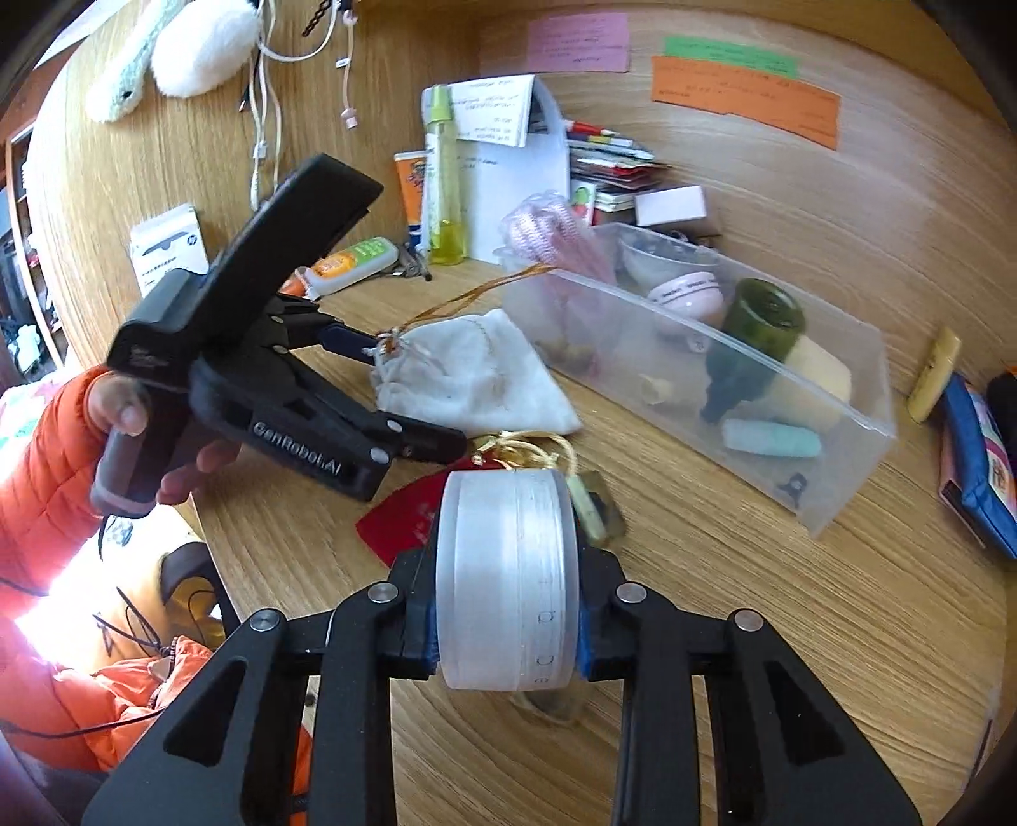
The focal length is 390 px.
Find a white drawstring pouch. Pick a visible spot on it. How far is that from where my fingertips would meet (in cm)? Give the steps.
Where the fingertips would meet: pixel (504, 531), depth ≈ 12.9 cm
White drawstring pouch: pixel (471, 374), depth ≈ 19.7 cm
Forward = object depth - fingertip depth = 19.7 - 12.9 = 6.8 cm
Right of the fingertips ≈ -1.6 cm
Down from the fingertips ≈ -6.1 cm
Total distance = sqrt(forward^2 + right^2 + down^2) = sqrt(6.8^2 + (-1.6)^2 + (-6.1)^2) = 9.3 cm
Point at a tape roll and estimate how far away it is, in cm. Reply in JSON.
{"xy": [506, 575], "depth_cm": 8.3}
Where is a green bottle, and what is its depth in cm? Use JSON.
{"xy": [764, 316], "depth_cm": 14.4}
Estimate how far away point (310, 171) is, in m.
0.097
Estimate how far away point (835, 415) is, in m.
0.126
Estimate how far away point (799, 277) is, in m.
0.300
